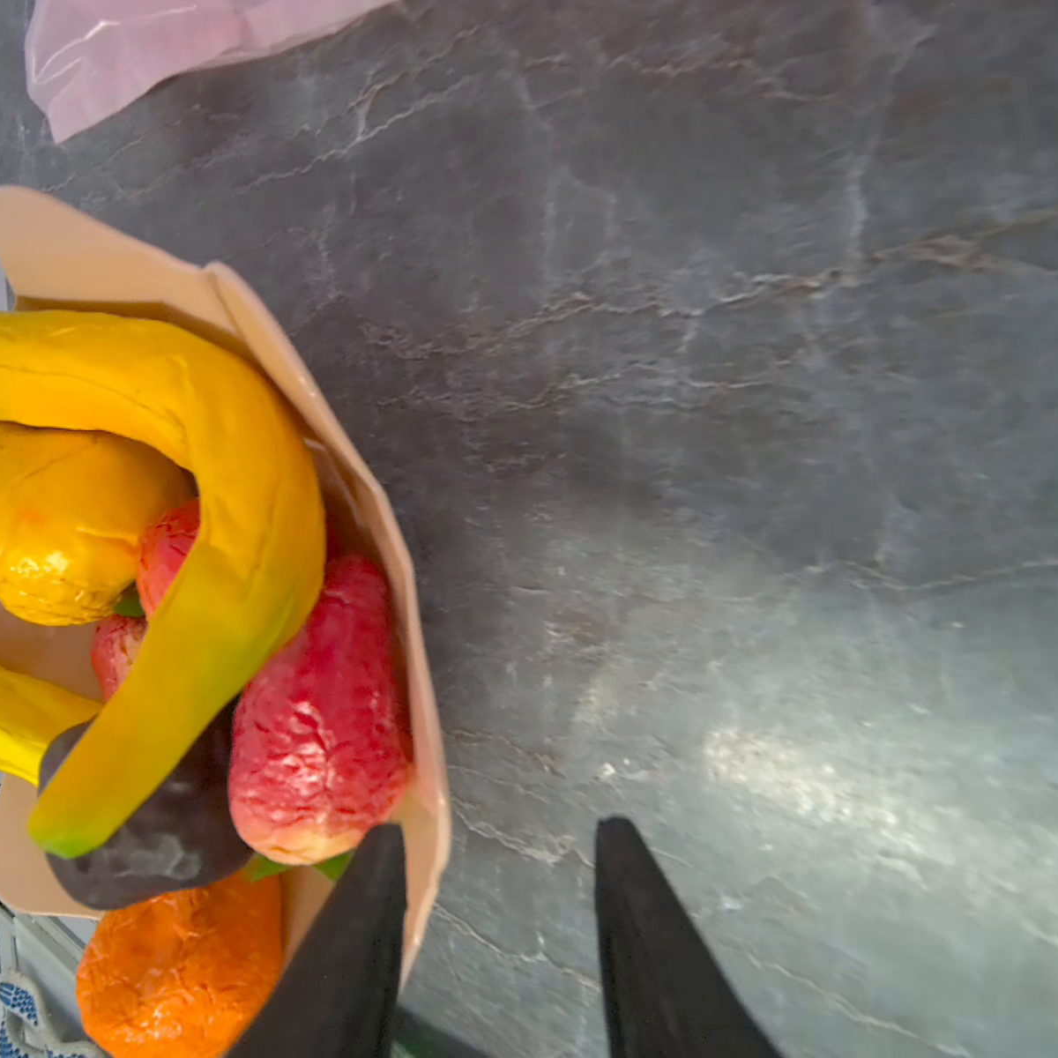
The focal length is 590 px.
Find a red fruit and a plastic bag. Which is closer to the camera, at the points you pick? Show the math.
Red fruit: pixel (320, 762), depth ≈ 12.7 cm
Plastic bag: pixel (102, 49), depth ≈ 19.2 cm
Comparison: 12.7 < 19.2
Answer: red fruit
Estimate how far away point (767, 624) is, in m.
0.140
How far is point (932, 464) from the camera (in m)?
0.120
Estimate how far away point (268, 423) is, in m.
0.129
